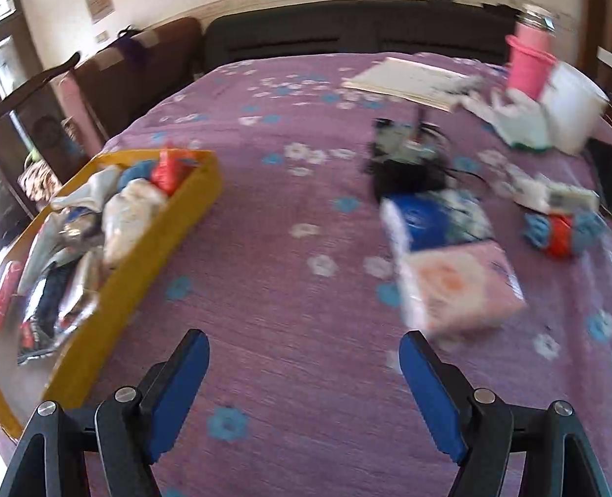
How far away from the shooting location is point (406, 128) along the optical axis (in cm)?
23.4

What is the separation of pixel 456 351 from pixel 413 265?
0.061 meters

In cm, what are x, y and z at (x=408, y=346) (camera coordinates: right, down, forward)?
(3.8, 3.6, 10.3)

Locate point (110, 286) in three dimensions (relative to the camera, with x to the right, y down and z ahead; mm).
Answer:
(-138, 27, 180)

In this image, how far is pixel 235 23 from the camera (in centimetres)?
130.1

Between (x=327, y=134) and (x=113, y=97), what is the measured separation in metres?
1.303

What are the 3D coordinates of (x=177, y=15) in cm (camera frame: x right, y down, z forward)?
(-85.7, -156.7, 143.8)

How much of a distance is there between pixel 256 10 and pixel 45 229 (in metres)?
1.660

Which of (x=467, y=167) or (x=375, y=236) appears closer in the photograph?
(x=375, y=236)

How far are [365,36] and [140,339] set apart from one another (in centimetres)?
151.0

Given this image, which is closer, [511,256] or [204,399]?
[204,399]

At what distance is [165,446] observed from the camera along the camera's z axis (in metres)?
0.062

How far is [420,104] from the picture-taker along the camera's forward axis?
377 millimetres

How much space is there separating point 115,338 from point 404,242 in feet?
0.738

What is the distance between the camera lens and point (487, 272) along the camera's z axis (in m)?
0.167

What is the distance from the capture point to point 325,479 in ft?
0.411

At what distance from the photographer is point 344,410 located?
15.1 cm

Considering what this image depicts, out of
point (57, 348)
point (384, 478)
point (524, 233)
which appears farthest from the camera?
point (524, 233)

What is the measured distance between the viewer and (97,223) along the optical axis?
0.260m

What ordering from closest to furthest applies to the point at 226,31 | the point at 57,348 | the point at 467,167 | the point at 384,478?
the point at 384,478, the point at 57,348, the point at 467,167, the point at 226,31

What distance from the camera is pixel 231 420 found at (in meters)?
0.153

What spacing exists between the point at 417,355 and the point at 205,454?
5.33 inches
